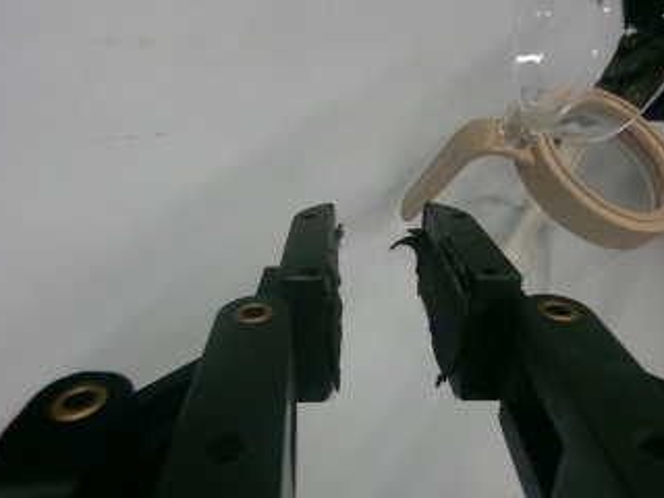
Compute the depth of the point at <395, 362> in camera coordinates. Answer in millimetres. 222 millimetres.
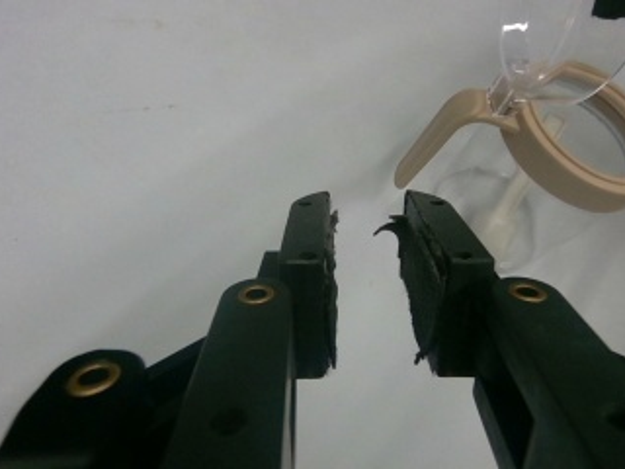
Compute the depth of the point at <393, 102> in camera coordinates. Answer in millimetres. 302 millimetres.
